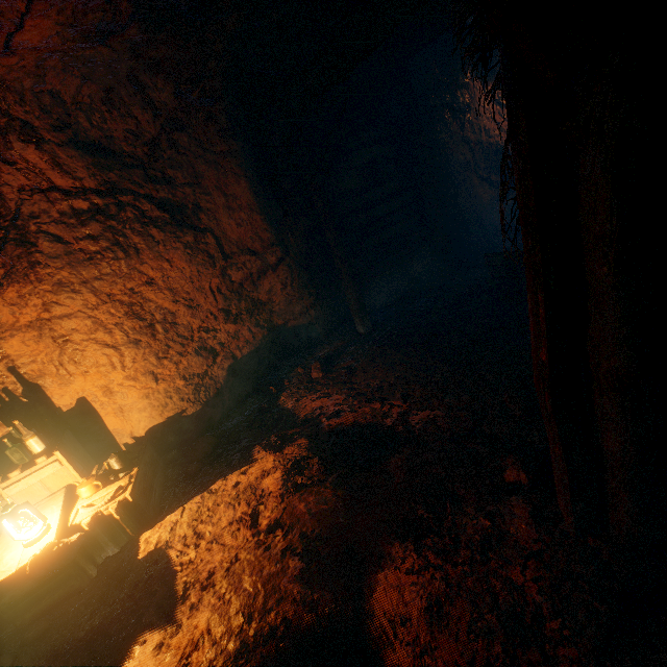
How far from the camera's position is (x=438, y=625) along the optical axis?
2.08 metres

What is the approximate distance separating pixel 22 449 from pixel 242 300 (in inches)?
133

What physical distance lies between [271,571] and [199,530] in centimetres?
114

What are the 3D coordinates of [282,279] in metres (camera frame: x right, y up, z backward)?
(-0.91, 0.97, -6.02)

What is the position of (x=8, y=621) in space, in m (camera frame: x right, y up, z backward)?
(-2.92, -2.59, -3.00)

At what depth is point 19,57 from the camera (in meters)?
2.96

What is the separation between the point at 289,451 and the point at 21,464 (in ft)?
10.2

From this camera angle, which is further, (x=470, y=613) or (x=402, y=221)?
(x=402, y=221)

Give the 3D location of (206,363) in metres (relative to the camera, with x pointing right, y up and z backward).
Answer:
(-2.04, -0.48, -5.38)

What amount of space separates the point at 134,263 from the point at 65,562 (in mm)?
3430

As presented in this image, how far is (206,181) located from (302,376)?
11.2 feet

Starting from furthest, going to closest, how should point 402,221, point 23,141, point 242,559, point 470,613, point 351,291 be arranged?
point 402,221 → point 351,291 → point 23,141 → point 242,559 → point 470,613

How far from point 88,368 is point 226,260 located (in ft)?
8.11

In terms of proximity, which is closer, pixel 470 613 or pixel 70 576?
pixel 470 613

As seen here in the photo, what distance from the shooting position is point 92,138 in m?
4.05

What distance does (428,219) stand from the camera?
7.07m

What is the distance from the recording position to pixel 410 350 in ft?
16.6

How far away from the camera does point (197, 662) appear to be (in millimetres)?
2234

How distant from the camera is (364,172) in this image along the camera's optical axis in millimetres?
6504

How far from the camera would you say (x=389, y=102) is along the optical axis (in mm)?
6734

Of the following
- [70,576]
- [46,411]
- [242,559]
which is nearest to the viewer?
[242,559]

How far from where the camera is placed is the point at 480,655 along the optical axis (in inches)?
75.9

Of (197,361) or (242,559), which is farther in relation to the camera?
(197,361)
